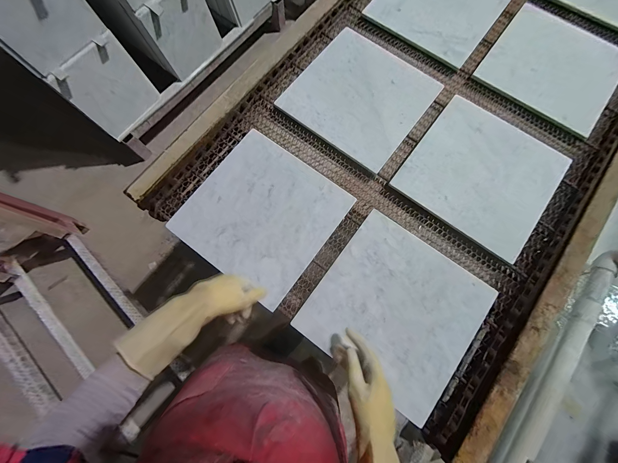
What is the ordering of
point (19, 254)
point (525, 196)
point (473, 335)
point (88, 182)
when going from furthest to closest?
1. point (88, 182)
2. point (19, 254)
3. point (525, 196)
4. point (473, 335)

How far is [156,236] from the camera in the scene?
133.2 centimetres

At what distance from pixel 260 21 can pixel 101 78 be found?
87.5 cm

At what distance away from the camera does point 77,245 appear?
1.107 meters

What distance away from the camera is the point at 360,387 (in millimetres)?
397

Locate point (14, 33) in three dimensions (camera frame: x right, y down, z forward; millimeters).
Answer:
(-959, -644, 855)

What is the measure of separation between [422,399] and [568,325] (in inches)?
42.94

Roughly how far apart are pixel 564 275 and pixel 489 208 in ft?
0.637

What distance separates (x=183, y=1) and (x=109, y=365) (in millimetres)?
1428

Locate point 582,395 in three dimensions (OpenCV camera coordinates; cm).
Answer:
(115.9, 69.6, 111.1)

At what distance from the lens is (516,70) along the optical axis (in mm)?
658

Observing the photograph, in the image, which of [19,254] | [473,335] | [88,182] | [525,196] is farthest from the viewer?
[88,182]

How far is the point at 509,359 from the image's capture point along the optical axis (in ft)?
1.650

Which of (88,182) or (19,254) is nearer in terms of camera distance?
(19,254)

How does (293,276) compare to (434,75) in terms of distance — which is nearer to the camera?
(293,276)

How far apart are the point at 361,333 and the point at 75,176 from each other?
5.490ft

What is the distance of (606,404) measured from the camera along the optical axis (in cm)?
109.1

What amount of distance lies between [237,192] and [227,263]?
159 millimetres

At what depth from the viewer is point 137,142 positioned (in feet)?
4.279

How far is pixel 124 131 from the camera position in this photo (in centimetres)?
124.3

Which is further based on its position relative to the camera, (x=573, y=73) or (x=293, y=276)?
(x=573, y=73)

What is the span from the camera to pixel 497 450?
1009 mm

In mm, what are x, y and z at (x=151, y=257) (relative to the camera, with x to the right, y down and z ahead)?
(-752, 123, 1255)
